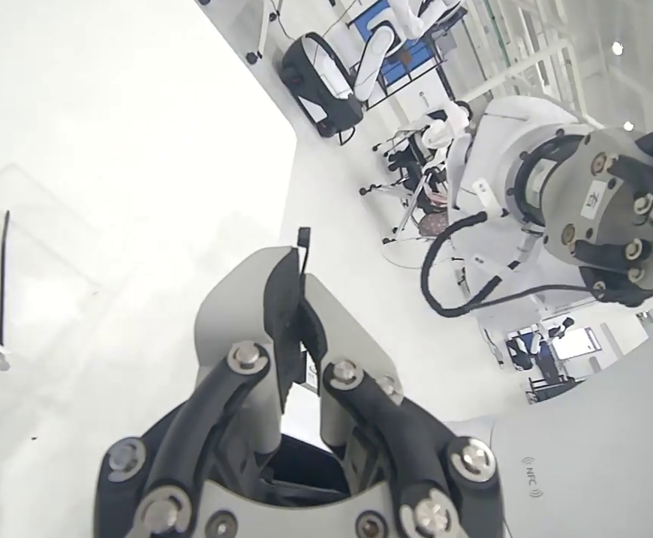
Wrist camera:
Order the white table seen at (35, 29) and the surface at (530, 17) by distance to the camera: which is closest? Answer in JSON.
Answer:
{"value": "white table seen at (35, 29)"}
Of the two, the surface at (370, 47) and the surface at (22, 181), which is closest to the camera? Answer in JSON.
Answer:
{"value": "surface at (22, 181)"}
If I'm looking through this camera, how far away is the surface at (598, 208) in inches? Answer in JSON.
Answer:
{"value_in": 7.5}
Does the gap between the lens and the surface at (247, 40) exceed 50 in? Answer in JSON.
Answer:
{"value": true}
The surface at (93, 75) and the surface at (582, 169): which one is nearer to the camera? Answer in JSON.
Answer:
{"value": "surface at (582, 169)"}
